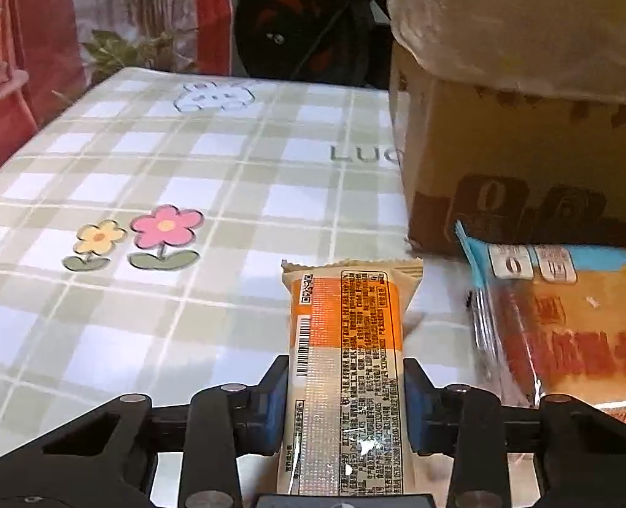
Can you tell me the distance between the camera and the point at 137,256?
0.238m

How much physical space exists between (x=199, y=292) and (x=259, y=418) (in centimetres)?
13.0

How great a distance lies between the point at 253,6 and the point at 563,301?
1.315m

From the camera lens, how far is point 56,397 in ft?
0.558

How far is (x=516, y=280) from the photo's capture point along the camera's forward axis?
0.163 metres

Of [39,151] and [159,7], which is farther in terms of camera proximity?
[159,7]

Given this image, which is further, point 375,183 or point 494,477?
point 375,183

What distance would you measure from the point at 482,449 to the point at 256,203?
0.221 metres

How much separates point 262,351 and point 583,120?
17.1 centimetres

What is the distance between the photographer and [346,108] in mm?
376

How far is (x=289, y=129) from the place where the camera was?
0.342 m

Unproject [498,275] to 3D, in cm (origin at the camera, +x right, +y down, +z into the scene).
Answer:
(7.1, 0.8, 16.6)

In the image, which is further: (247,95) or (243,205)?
(247,95)

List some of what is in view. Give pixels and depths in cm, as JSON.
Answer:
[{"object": "checked tablecloth", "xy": [120, 310], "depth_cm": 20.9}, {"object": "orange snack bar", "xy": [347, 353], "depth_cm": 13.1}]

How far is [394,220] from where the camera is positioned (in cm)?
26.0

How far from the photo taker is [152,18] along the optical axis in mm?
809

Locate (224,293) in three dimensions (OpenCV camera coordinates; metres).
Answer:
(-0.043, 0.019, 0.220)

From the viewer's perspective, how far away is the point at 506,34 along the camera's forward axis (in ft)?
0.485
